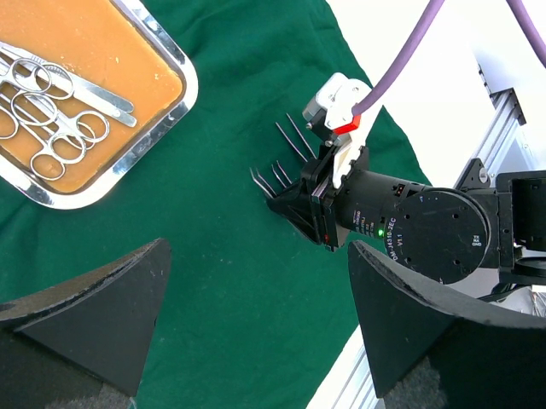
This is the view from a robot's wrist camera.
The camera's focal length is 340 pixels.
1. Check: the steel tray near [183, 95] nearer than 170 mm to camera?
No.
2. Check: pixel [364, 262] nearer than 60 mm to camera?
No.
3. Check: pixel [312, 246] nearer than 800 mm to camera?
Yes.
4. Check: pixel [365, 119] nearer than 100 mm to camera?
No.
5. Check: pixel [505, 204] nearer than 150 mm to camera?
No.
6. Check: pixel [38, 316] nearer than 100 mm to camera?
Yes.
